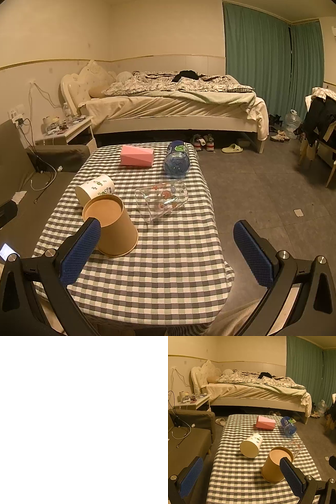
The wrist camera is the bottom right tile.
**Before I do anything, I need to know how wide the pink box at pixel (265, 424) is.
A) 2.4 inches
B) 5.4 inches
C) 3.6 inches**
A)

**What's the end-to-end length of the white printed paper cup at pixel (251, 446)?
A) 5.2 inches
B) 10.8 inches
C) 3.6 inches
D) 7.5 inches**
C)

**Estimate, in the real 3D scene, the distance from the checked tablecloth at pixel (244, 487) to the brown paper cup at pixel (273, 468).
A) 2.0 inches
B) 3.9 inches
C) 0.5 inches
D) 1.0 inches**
B)

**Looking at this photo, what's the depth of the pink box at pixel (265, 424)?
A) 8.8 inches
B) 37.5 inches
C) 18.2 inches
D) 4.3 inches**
C)

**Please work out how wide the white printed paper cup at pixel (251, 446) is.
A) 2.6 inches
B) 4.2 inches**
A)

